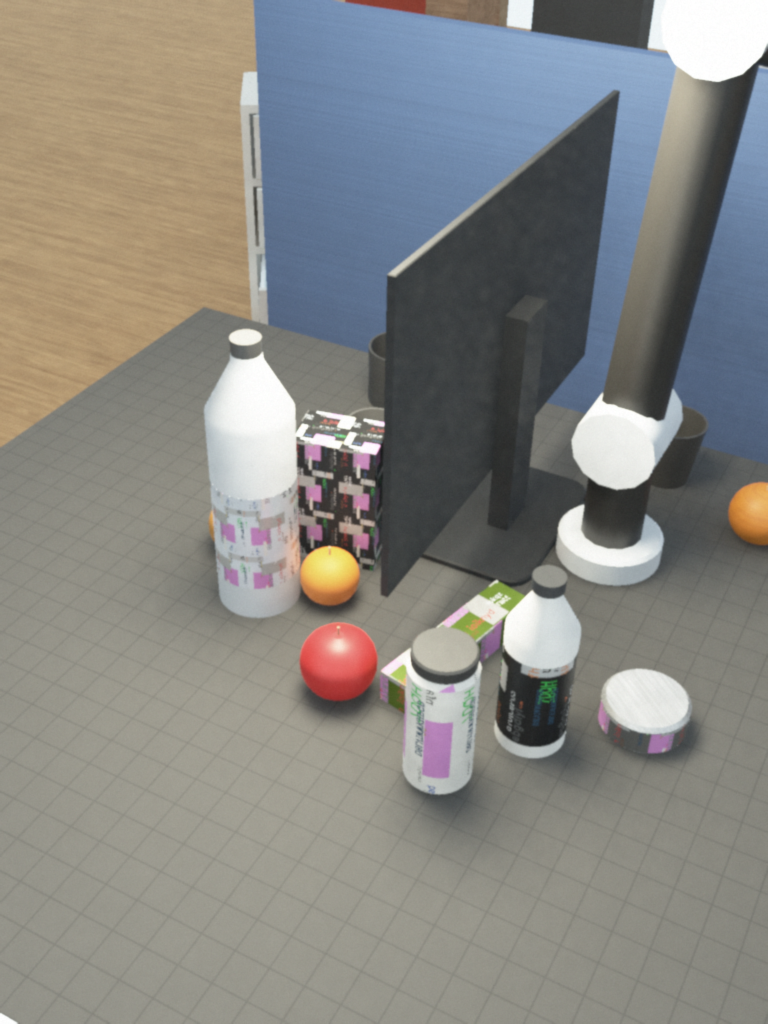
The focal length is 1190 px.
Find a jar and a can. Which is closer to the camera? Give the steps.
Jar: at (441, 710), depth ~ 100.8 cm
Can: at (644, 711), depth ~ 111.8 cm
Depths: 100.8 < 111.8
Closer: jar
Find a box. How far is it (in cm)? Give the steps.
Position in the image: (340, 485)
Edges: (337, 547), (340, 415)
Size in pixels = sqrt((340 - 337)**2 + (547 - 415)**2) = 132 px
Actual size ~ 14.7 cm
Depth = focal length * actual size / size in pixels = 1190 * 14.7 / 132 = 132.5 cm
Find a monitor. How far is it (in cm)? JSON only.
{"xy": [491, 364], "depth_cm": 123.6}
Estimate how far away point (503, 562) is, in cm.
133.2
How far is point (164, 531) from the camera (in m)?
1.38
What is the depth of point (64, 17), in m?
5.65
